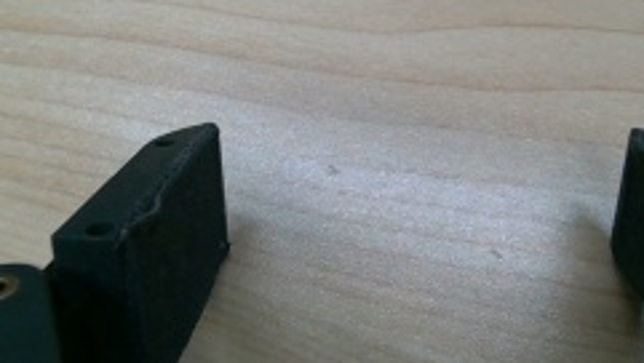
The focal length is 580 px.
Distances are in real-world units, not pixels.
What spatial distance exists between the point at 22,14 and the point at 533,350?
0.416 ft

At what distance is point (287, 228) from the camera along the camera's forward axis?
0.108 metres

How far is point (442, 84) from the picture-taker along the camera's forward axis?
0.118 m

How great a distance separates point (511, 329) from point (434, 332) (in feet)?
0.043

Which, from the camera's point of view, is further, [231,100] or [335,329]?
[231,100]

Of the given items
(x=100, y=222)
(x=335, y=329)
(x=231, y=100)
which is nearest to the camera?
(x=100, y=222)

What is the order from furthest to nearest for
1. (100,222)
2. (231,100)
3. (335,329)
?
(231,100) → (335,329) → (100,222)

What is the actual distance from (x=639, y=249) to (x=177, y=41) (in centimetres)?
9.9

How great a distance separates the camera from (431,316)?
9.9 centimetres

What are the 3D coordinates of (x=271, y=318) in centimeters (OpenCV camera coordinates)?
(-0.8, 2.3, 10.1)

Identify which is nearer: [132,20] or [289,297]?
[289,297]

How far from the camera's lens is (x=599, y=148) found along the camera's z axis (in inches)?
4.32

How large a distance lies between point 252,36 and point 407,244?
0.057 meters

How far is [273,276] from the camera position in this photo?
104 millimetres

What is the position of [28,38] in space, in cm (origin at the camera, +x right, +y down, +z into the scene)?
(-6.4, -3.1, 13.0)

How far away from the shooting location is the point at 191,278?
3.17 inches

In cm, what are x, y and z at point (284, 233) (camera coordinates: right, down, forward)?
(-0.6, 0.9, 10.7)

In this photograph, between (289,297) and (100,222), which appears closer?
(100,222)

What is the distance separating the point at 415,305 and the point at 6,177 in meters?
0.081

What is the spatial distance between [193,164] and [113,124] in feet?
0.152

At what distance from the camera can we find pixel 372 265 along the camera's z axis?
0.104 metres

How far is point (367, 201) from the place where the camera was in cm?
10.9

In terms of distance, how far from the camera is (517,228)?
0.342 feet
